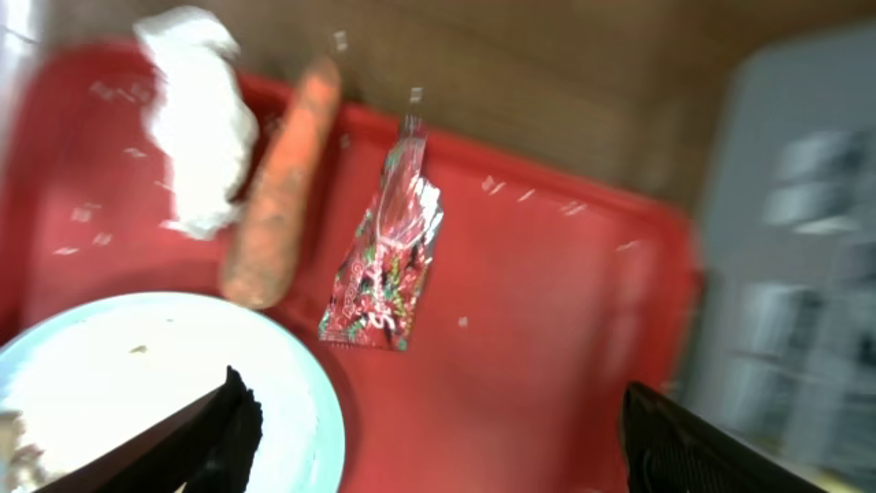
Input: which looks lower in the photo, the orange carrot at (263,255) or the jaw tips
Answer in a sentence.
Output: In the photo, the jaw tips appear lower than the orange carrot at (263,255).
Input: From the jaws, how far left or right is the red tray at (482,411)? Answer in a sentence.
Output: The lateral shift required before the jaws line up with the red tray at (482,411) is 3.0 cm to the right.
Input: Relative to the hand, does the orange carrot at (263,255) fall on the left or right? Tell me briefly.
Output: The orange carrot at (263,255) lies to the gripper's left.
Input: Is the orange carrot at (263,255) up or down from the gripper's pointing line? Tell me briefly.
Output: Shift down.
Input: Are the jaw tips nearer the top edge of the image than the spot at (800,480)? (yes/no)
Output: Yes.
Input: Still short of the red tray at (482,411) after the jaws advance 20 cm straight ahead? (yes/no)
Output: No.
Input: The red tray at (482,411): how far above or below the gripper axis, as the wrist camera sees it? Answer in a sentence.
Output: In the wrist camera image, the vertical offset of the red tray at (482,411) from the gripper's pointing line is 16.0 cm down.
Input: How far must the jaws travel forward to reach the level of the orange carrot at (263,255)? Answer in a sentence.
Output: Projected onto the approach axis, the distance from the fingertips to the orange carrot at (263,255) comes to 12.2 cm.
